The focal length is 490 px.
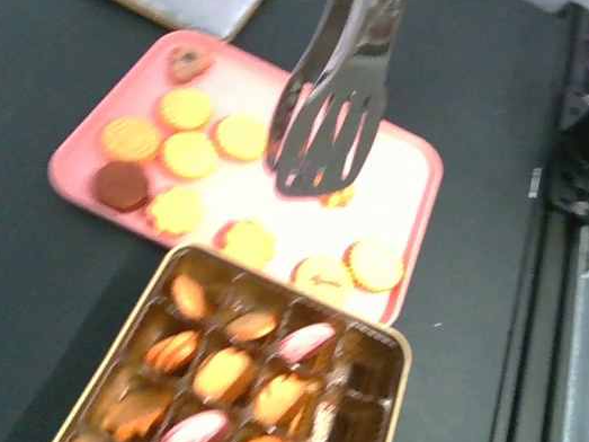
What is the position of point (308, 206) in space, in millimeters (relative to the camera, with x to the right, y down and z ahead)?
(12, -13, 438)

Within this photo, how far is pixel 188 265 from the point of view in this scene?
1.151 ft

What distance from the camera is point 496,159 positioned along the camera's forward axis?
522mm

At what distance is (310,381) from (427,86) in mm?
373

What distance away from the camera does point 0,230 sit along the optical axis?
37.2 cm

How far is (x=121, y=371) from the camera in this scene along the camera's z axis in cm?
30.5

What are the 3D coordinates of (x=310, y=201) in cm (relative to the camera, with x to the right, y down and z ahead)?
(1.5, -1.8, 44.1)

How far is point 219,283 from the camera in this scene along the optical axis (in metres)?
0.36

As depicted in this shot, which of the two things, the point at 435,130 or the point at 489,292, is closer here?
the point at 489,292

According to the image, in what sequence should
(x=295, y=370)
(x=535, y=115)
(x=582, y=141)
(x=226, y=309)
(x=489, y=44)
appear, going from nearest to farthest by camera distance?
(x=295, y=370) < (x=226, y=309) < (x=582, y=141) < (x=535, y=115) < (x=489, y=44)

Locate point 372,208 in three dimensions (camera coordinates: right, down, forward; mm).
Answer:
(72, -12, 452)

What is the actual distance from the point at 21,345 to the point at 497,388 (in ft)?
1.18

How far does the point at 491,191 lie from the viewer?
0.50 meters

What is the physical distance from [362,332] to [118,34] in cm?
37.4

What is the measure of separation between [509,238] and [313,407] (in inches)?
10.71

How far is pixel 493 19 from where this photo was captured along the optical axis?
647 millimetres

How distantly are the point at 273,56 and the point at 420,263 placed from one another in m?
0.27

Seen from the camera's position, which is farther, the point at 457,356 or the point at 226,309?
the point at 457,356

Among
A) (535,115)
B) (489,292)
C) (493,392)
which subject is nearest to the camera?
(493,392)

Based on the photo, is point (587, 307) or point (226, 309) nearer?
point (226, 309)

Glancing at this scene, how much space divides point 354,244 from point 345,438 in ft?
0.52

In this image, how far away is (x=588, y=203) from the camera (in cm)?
50.3

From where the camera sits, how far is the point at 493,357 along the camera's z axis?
40.9cm
